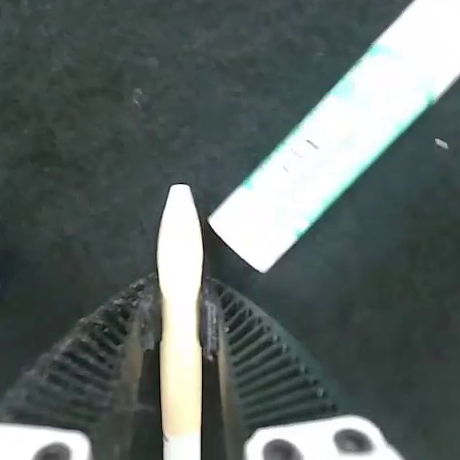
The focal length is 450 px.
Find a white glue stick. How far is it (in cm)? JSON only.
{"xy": [441, 33], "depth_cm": 13.8}
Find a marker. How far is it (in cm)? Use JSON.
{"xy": [181, 256], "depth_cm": 12.5}
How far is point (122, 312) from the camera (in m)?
0.118
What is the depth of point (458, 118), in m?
0.144
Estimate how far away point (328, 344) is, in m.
0.156
